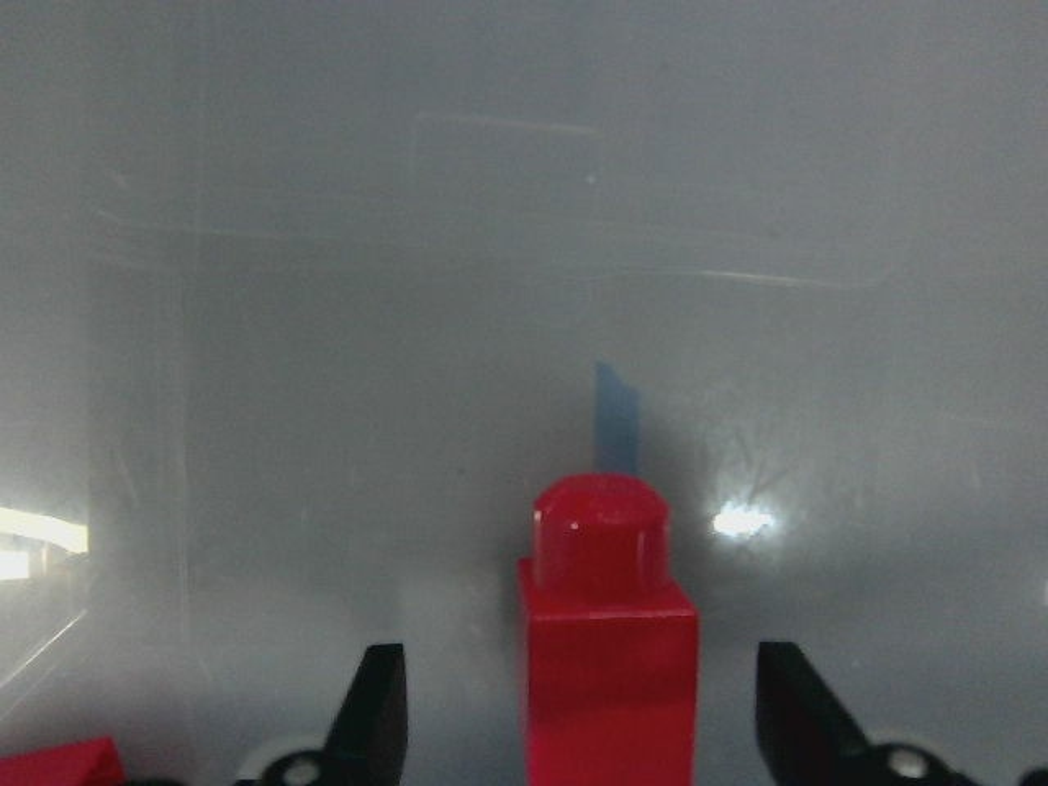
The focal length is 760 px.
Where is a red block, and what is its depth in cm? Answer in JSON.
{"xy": [609, 623], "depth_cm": 13.6}
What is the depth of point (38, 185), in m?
0.149
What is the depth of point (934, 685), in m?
0.185
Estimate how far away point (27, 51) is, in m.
0.145
